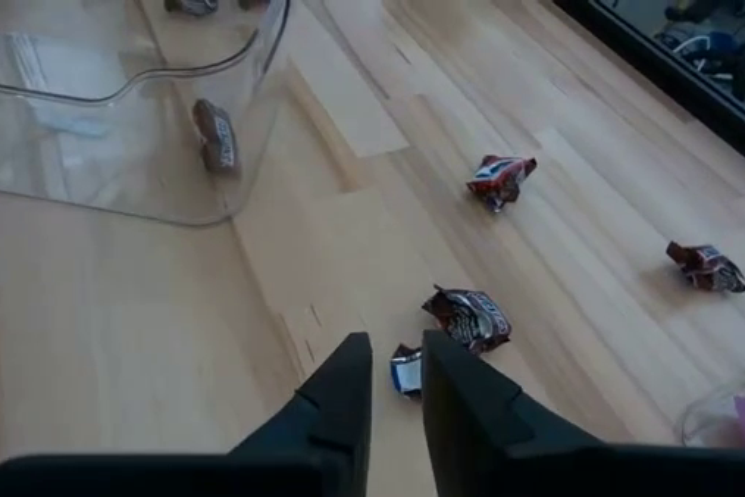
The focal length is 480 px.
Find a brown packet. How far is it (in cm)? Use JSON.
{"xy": [210, 118], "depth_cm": 28.7}
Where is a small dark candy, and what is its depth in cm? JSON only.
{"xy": [713, 274], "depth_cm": 26.6}
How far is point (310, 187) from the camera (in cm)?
29.9
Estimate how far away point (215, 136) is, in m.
0.284
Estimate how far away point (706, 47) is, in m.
1.986
